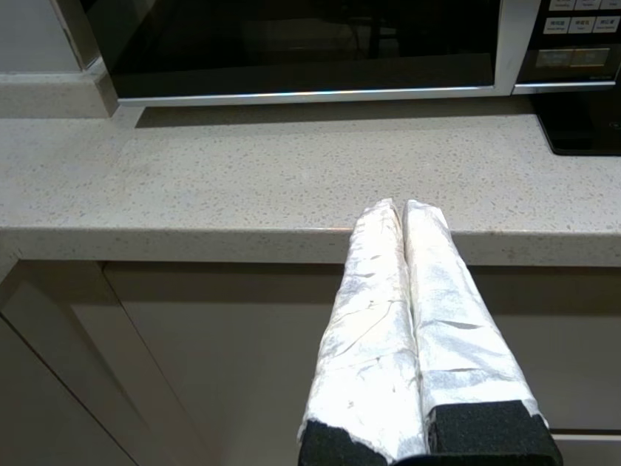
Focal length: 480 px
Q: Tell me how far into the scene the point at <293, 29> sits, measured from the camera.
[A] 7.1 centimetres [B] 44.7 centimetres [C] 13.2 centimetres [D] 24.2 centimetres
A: B
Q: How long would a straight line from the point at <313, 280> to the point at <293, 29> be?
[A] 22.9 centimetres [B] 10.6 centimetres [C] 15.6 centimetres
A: A
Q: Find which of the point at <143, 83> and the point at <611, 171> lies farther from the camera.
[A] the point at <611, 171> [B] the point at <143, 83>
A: B
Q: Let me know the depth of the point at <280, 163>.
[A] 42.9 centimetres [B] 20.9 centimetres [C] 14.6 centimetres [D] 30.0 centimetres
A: A
